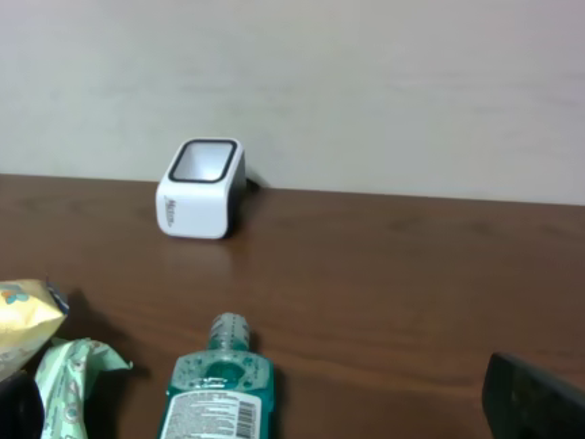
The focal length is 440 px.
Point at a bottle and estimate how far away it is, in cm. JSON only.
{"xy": [214, 432], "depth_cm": 24.6}
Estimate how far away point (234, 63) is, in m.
0.565
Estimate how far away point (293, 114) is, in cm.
57.5
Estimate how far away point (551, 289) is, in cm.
39.1
